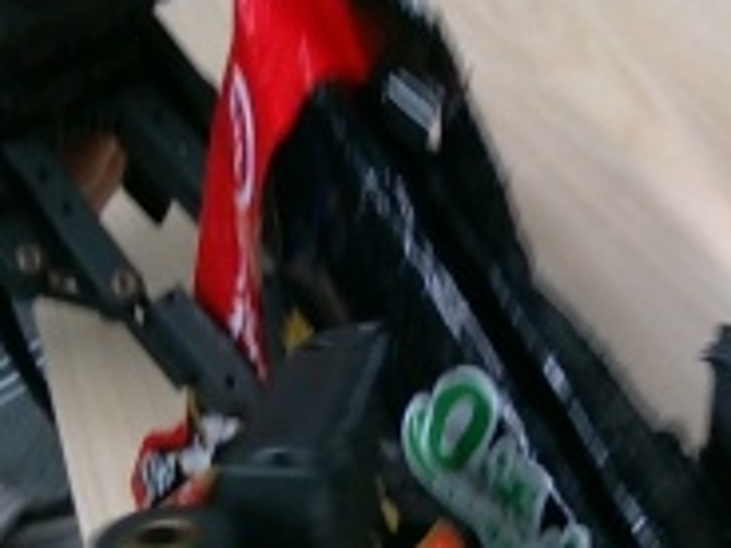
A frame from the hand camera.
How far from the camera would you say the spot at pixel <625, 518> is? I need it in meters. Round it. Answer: 0.10 meters.
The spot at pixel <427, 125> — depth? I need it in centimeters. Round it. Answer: 15 centimeters.
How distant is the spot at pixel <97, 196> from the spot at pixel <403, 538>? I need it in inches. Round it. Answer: 7 inches.
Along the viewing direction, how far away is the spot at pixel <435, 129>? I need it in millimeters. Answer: 144 millimeters.
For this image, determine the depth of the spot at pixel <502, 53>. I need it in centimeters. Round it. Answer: 37 centimeters.
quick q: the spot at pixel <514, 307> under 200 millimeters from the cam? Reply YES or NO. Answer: YES.
